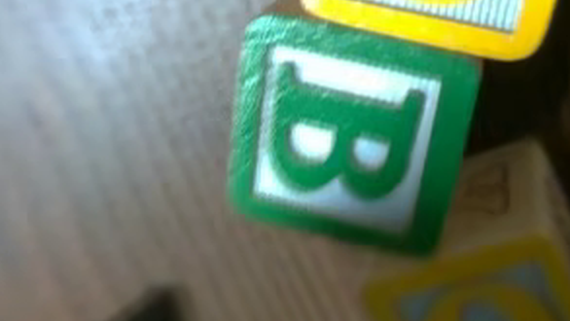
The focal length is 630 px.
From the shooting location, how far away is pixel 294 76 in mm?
81

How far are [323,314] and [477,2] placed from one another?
0.083m

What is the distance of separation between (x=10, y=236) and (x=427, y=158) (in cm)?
10.6

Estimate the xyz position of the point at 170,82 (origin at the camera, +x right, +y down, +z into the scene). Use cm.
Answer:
(-2.0, -1.5, 12.1)

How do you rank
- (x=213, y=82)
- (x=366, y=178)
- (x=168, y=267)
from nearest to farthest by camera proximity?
(x=366, y=178)
(x=213, y=82)
(x=168, y=267)

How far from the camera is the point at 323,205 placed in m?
0.087

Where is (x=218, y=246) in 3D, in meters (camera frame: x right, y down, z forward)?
(-0.012, 0.017, 0.134)

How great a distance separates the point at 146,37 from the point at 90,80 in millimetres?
16

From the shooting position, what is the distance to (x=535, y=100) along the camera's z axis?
0.099m

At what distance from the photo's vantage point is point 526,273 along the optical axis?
0.273 feet

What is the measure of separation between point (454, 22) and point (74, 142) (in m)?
0.089

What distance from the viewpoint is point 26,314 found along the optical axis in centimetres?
16.0

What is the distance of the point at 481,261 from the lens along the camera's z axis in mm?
84

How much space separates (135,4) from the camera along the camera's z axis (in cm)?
11.6

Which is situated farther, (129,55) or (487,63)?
(129,55)

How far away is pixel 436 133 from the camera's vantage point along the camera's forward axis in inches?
3.01

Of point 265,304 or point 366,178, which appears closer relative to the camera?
point 366,178

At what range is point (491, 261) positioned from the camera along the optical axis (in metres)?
0.084

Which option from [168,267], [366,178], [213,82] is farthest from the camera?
[168,267]

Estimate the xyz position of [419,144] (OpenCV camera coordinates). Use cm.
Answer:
(1.7, -0.2, 7.8)

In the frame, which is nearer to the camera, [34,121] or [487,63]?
[487,63]

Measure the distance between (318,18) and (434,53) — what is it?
0.59 inches
